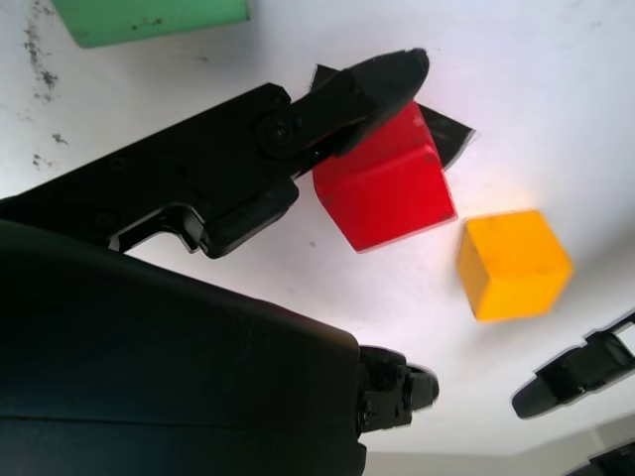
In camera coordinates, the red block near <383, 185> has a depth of 6.0 inches.
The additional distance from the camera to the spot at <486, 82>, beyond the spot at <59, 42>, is 1.0 inches.
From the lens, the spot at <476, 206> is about 9.3 inches away.
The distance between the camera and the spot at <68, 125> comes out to 6.9 inches.
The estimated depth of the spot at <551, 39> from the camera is 6.4 inches.
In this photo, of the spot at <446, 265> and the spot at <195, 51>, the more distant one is the spot at <446, 265>.
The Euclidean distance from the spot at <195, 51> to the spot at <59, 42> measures 2.0 inches.
